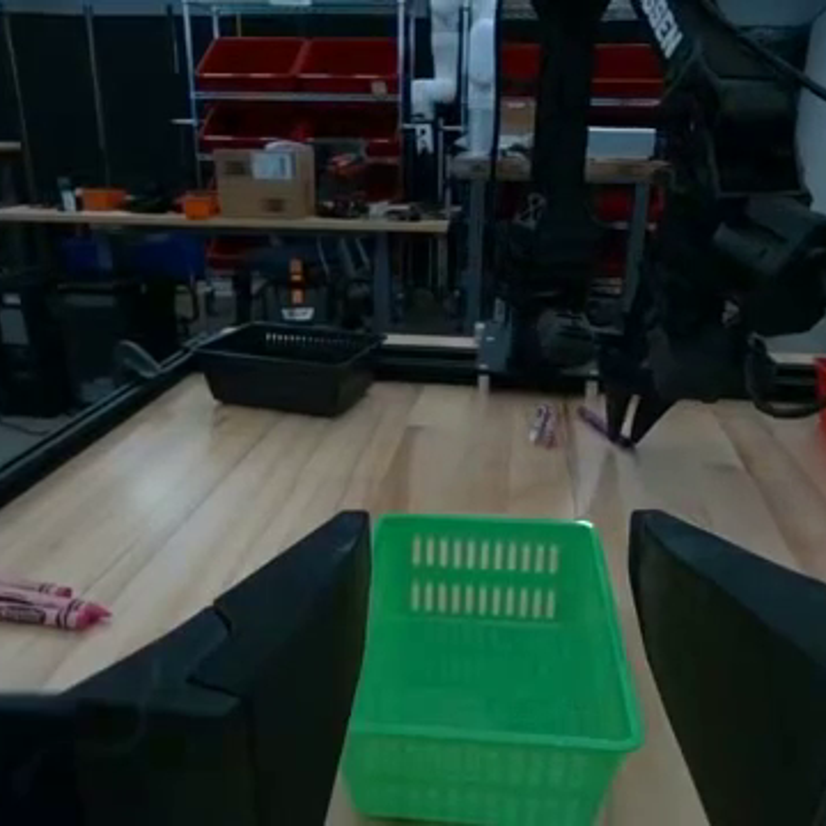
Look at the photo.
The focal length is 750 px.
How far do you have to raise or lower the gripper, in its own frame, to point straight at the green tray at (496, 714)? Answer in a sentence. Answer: Go 0.182 m down.
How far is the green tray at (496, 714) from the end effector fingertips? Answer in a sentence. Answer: Distance is 0.250 m.
